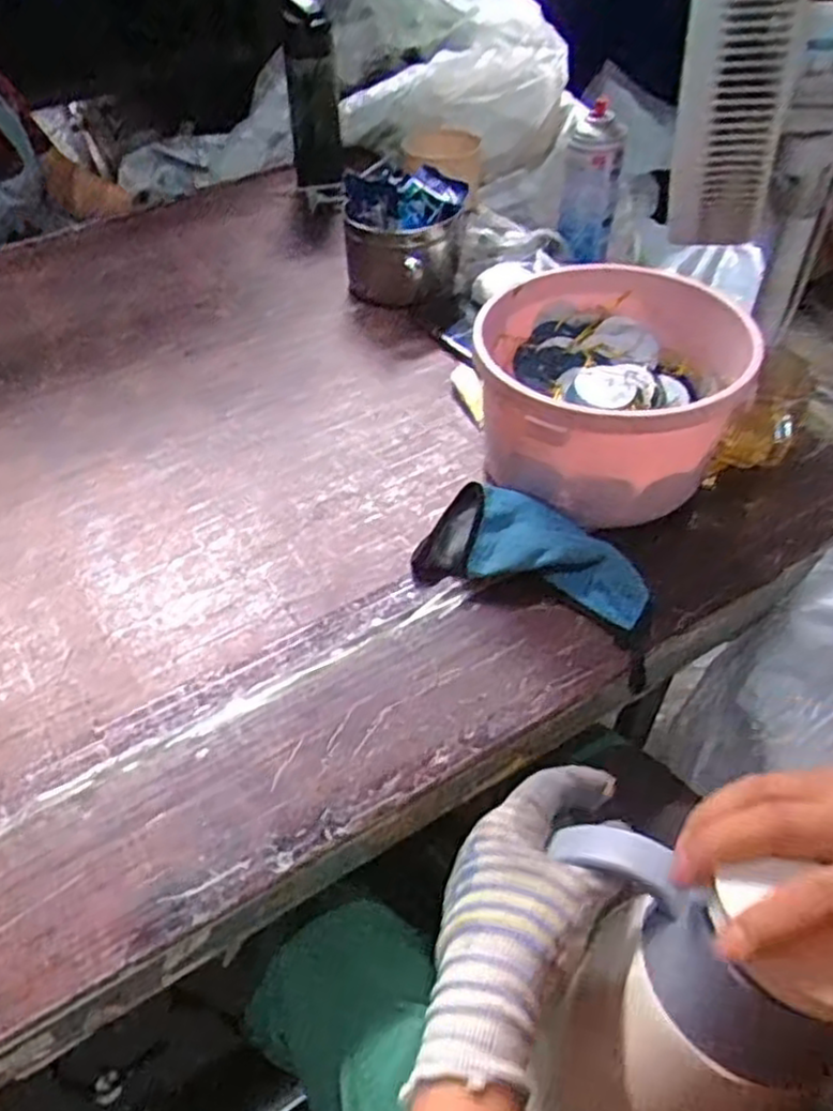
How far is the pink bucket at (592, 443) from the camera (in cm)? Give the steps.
Edge pixels: (473, 358), (764, 358)
True span ≈ 25.6 cm
Span in pixels = 764 - 473 = 291 px
Focal length ≈ 810 px
Distance from the camera = focal length * true span / span in pixels = 810 * 25.6 / 291 = 71.3 cm
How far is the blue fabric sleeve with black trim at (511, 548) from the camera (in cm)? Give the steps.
Edge pixels: (411, 555), (645, 672)
True span ≈ 20.9 cm
Span in pixels = sqrt((645 - 411)^2 + (672 - 555)^2) = 262 px
Distance from the camera = focal length * true span / span in pixels = 810 * 20.9 / 262 = 64.6 cm
